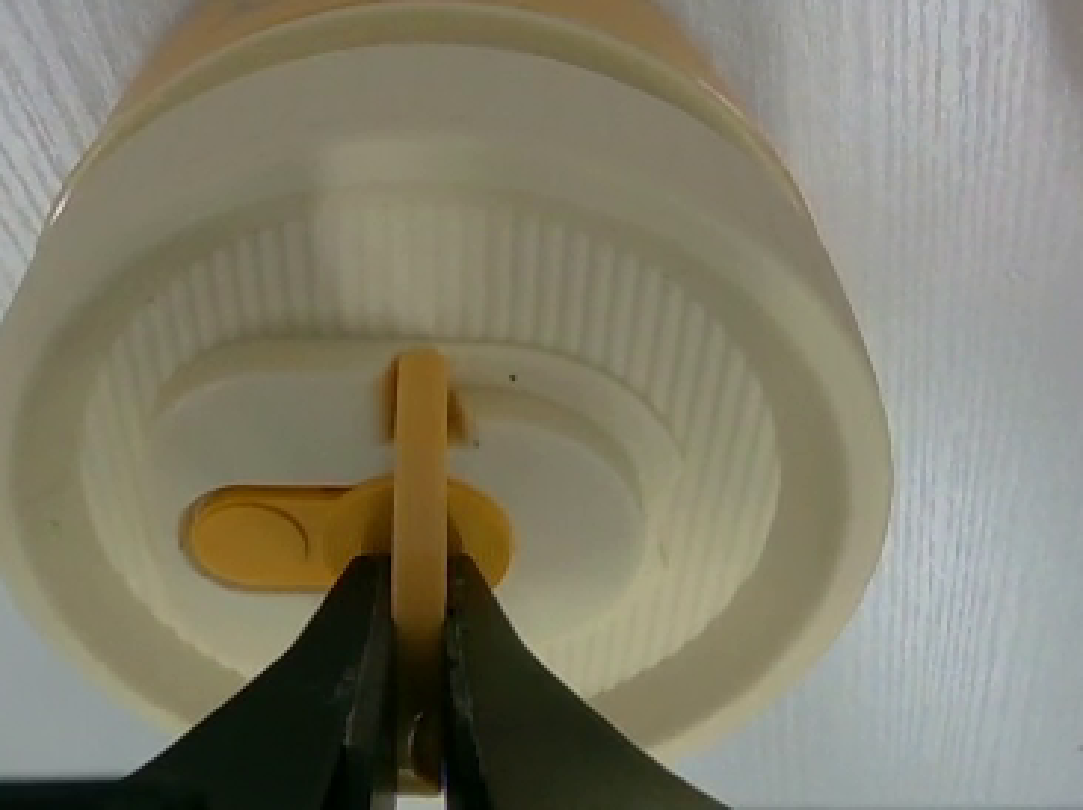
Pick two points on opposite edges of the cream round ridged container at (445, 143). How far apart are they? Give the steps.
Real span ~ 9.8 cm
Edge pixels: (6, 313), (866, 356)
Span in the image = sqrt((866 - 6)**2 + (356 - 313)**2) = 861 px
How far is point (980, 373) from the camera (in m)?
0.21
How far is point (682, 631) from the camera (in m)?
0.16
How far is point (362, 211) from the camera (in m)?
0.12
